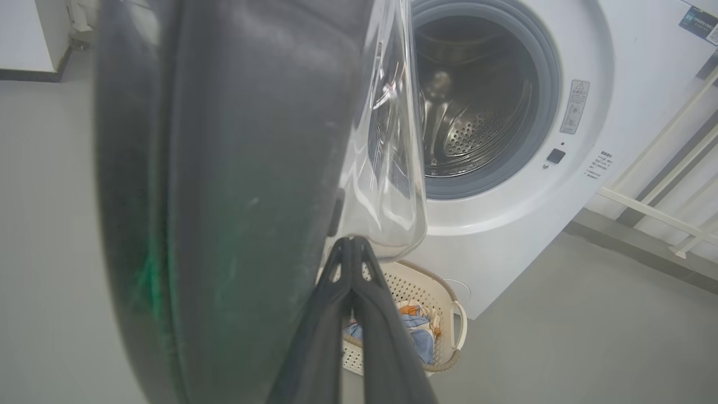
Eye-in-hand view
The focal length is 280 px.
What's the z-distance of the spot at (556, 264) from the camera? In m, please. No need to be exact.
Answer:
roughly 1.01 m
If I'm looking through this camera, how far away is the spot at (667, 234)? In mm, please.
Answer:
roughly 1262 mm
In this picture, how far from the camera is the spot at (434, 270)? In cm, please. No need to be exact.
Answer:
roughly 61 cm
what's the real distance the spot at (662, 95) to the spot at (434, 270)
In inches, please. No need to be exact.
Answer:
roughly 19 in
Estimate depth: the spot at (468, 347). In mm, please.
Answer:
roughly 620 mm
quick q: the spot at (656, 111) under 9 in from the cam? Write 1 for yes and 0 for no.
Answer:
0
